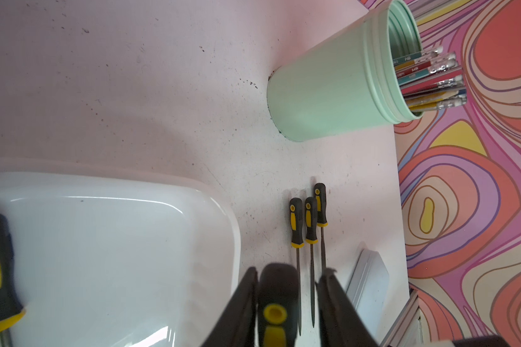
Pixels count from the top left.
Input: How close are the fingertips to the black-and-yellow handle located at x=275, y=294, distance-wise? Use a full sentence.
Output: The black-and-yellow handle located at x=275, y=294 is located 0.024 meters from the end effector's fingertips.
